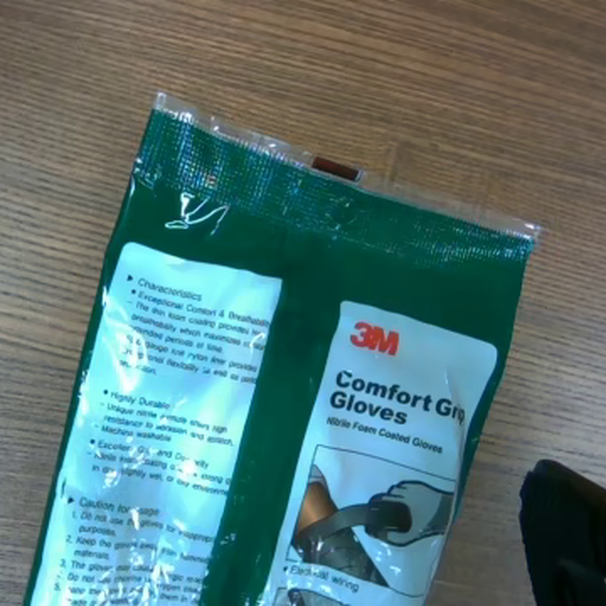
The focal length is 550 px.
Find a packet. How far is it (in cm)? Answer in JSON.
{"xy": [302, 325], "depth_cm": 17.2}
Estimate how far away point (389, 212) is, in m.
0.181
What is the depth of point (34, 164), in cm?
17.4
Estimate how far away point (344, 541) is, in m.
0.174
